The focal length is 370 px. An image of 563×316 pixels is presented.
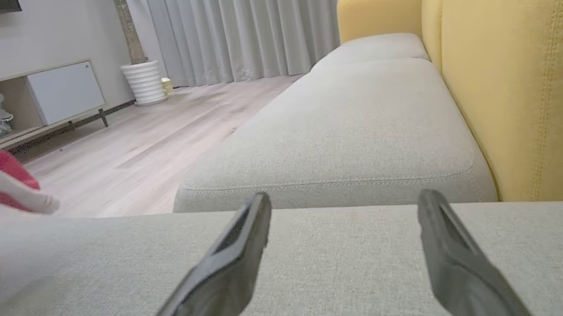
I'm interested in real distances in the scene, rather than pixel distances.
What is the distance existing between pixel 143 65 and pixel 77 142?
1.10 m

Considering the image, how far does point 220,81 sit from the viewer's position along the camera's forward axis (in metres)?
4.20

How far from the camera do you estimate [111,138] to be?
259.2 cm

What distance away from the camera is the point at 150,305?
30.8cm

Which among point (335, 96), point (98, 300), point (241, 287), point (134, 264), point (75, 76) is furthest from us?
point (75, 76)

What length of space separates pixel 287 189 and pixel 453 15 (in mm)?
798

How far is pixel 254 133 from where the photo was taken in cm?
79.8

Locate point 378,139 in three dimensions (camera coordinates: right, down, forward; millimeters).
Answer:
(169, -32, 625)

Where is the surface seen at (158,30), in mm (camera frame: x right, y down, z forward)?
(-1268, -1342, 4131)

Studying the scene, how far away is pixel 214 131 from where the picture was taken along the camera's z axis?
91.27 inches

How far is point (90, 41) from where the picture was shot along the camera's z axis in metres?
3.33

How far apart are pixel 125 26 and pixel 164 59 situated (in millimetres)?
782

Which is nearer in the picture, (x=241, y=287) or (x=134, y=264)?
(x=241, y=287)

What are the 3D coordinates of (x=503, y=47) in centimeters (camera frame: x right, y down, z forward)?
(32.5, -16.5, 50.1)

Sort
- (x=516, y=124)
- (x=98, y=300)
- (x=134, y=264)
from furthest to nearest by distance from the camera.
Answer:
(x=516, y=124), (x=134, y=264), (x=98, y=300)

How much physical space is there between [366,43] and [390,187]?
1.78 metres

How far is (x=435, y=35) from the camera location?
149.0 centimetres

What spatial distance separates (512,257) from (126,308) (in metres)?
0.32

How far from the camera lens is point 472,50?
28.86 inches

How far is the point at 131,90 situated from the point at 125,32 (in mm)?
520

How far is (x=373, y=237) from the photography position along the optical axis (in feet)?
1.11

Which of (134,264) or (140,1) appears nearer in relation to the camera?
(134,264)

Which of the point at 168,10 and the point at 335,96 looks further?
the point at 168,10
